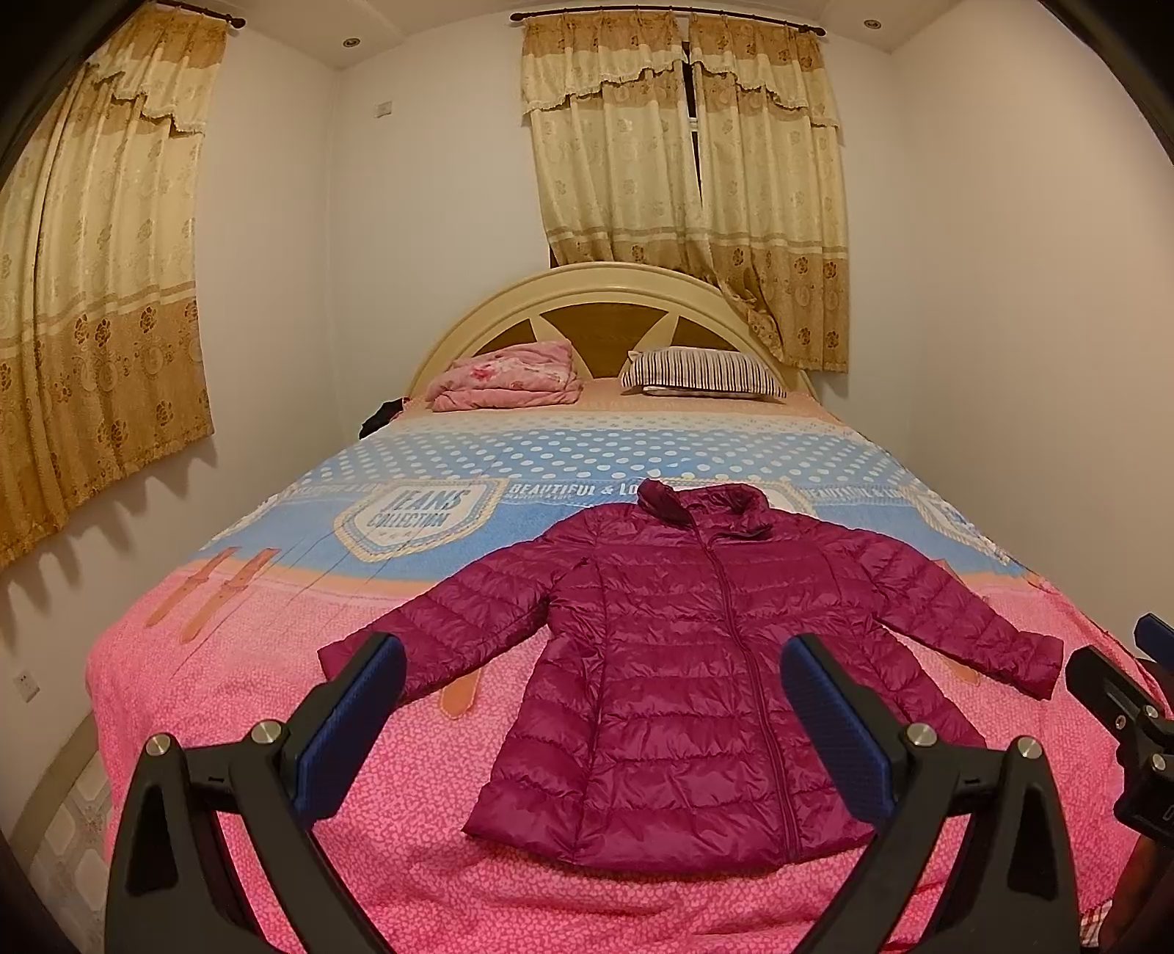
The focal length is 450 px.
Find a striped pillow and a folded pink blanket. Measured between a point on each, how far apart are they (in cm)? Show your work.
Striped pillow: pixel (701, 370), depth ≈ 163.4 cm
Folded pink blanket: pixel (507, 375), depth ≈ 158.8 cm
Offset across the image ≈ 72.3 cm
Depth offset = 163.4 − 158.8 = 4.6 cm
Total distance = √(offset across the image² + depth offset²) = √(72.3² + 4.6²) = 72.4 cm
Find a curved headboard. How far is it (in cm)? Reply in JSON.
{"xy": [608, 293], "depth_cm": 180.6}
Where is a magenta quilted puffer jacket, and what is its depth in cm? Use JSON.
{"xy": [682, 661], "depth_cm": 42.9}
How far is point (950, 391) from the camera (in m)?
1.467
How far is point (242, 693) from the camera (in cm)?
37.5
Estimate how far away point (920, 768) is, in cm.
5.1
